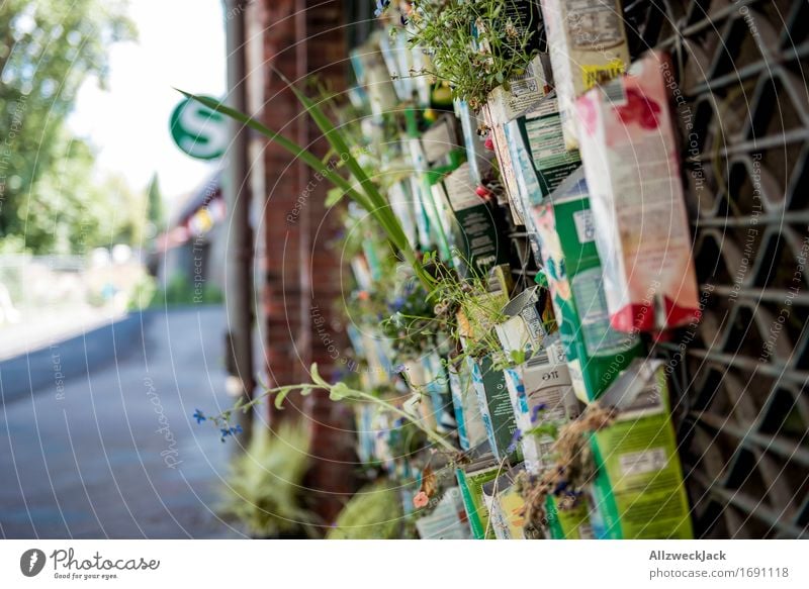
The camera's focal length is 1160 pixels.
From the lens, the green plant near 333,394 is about 123 cm away.
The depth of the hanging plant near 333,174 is 113 cm.
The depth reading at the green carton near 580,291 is 99 cm.
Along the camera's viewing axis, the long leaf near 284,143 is 113 cm out.
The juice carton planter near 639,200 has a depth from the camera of 96 cm.
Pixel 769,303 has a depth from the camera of 96 cm.
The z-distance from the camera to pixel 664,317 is 97 cm.
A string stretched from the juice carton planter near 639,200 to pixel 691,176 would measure 8 cm.
